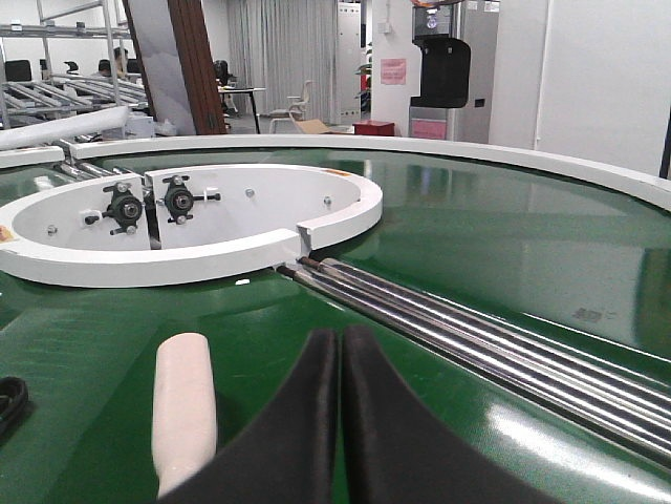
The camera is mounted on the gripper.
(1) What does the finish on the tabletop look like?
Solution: It is smooth and glossy, with pale reflections of light on it.
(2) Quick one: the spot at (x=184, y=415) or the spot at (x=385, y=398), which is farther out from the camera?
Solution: The spot at (x=184, y=415).
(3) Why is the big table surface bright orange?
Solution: The table surface is actually dark green, not orange.
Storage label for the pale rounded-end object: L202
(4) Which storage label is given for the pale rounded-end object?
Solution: The label given for it is L202.
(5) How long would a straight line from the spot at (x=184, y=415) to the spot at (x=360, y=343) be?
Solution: 240 millimetres.
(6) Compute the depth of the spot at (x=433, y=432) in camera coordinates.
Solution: 75 millimetres.
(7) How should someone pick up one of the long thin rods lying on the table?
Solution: Grip it near its middle and keep it level.
